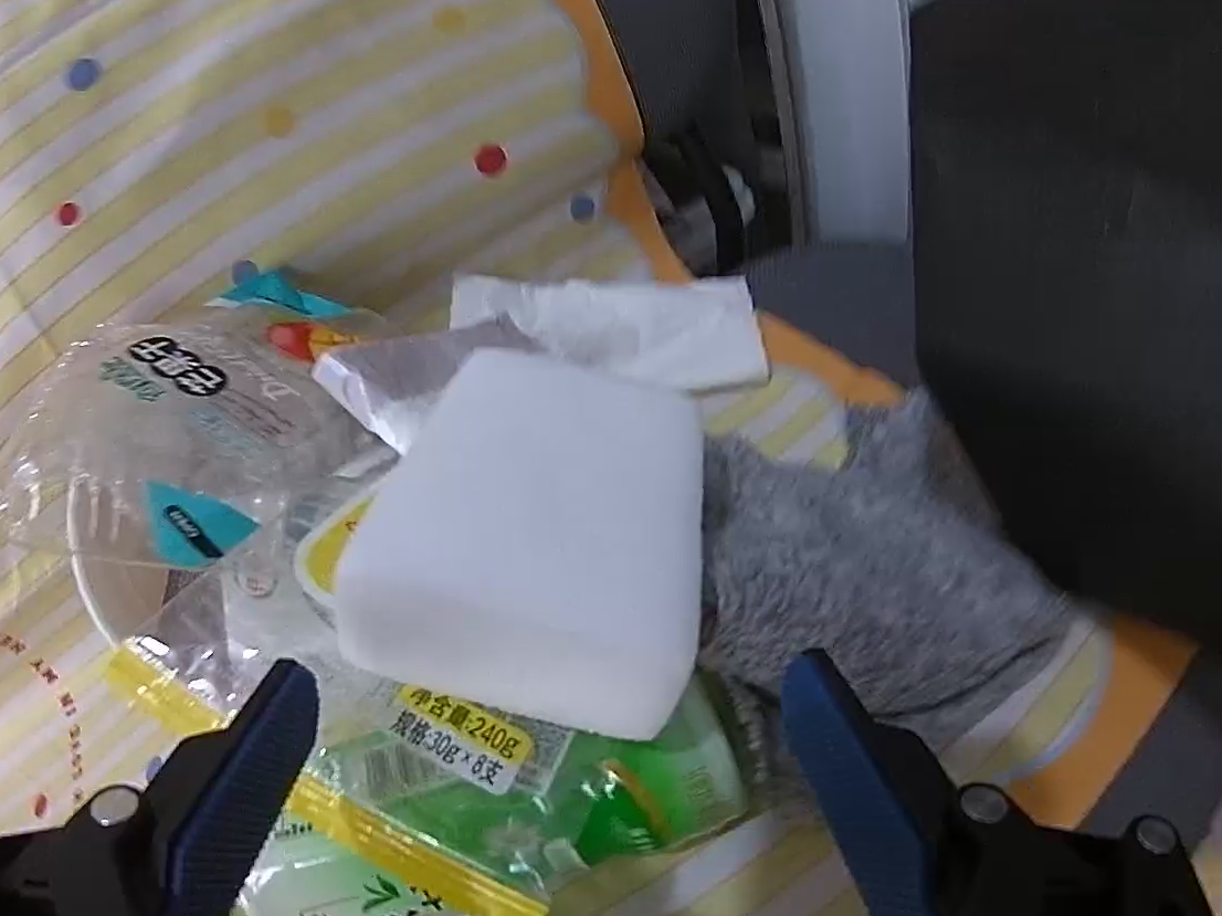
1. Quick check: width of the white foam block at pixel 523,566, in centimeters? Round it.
7 cm
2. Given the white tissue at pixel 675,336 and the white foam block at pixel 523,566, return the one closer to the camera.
The white foam block
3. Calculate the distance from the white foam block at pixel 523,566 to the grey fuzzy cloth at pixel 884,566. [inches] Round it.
4 in
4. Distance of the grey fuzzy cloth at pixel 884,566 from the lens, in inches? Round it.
7 in
